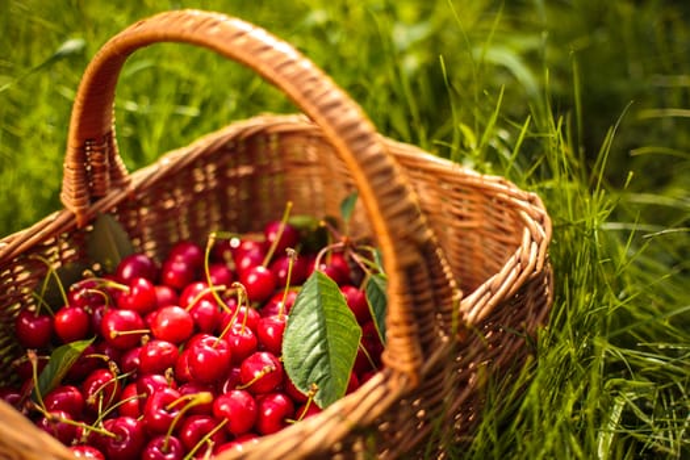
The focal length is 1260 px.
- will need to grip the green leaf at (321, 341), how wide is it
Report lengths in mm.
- 35 millimetres.
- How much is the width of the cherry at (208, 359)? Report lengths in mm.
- 21 millimetres.
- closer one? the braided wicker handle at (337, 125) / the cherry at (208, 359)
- The braided wicker handle.
